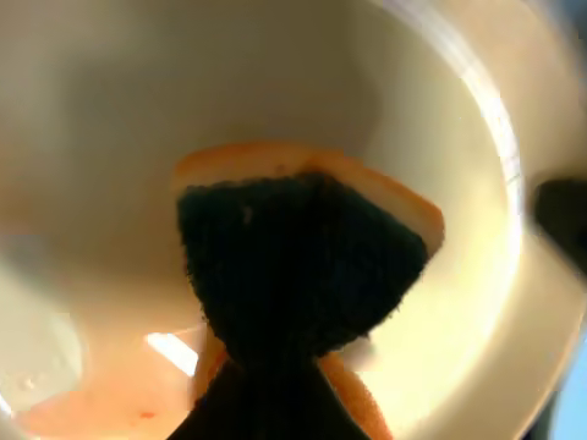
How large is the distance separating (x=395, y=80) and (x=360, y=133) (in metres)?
0.016

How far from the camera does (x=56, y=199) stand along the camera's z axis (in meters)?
0.095

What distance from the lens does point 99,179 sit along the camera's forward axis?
0.316 ft

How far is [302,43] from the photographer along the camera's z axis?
0.099 metres

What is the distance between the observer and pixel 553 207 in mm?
110

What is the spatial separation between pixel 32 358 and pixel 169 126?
7.2 centimetres

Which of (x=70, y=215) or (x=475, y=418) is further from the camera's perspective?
(x=475, y=418)

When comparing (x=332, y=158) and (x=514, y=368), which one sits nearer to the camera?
(x=332, y=158)

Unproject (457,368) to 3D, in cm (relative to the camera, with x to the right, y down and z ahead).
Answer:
(5.4, 4.9, 13.3)

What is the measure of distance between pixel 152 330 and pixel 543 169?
116 mm

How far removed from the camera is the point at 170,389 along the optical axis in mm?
108

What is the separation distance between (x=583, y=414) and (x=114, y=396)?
17.6 cm

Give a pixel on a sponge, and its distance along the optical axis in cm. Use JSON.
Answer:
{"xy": [295, 264], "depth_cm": 7.0}

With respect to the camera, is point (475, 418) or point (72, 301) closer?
point (72, 301)

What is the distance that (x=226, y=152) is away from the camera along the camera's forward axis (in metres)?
0.102

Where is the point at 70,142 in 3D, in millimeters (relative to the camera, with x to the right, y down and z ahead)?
(-54, -19, 93)

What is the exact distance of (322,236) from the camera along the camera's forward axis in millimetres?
70

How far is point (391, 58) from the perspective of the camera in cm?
10.5
